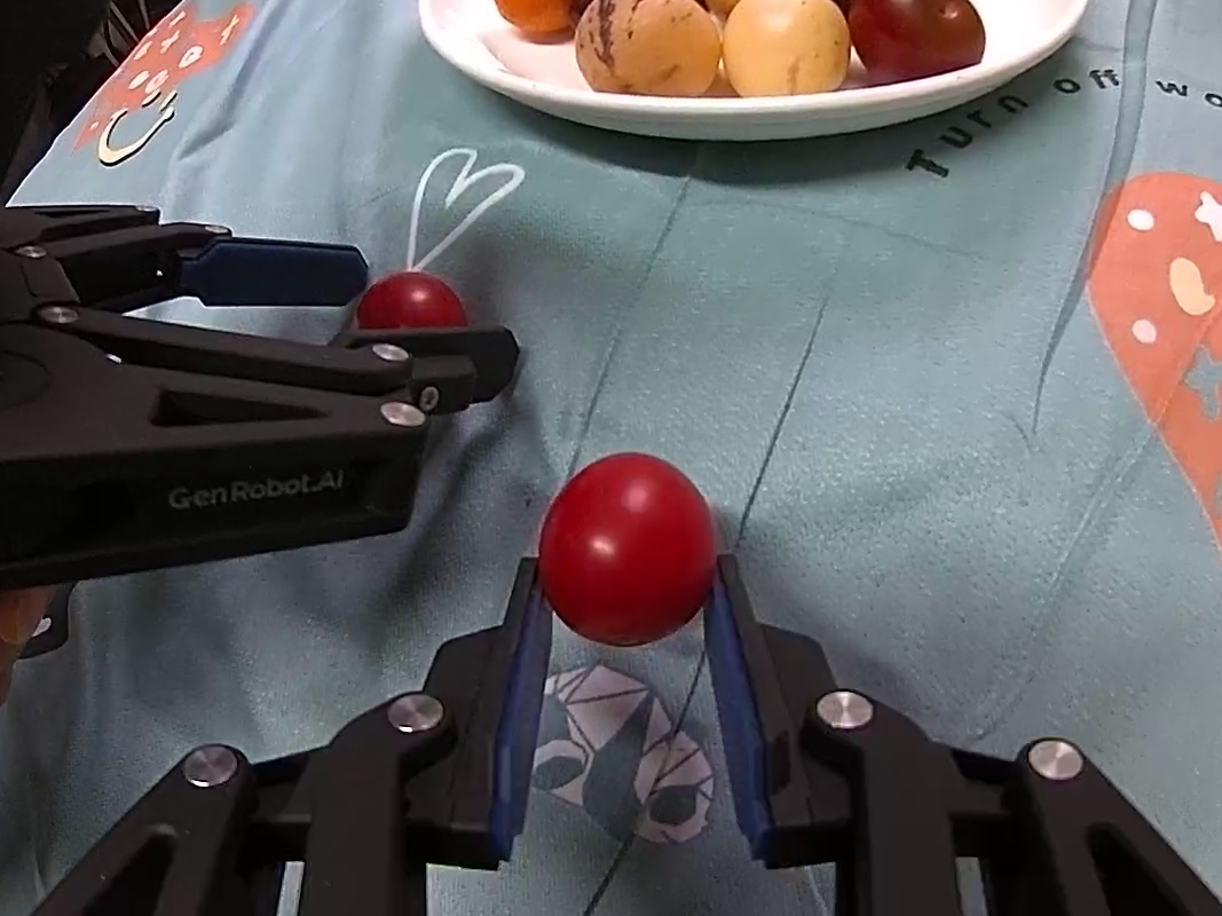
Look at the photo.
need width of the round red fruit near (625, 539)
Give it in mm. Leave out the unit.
28
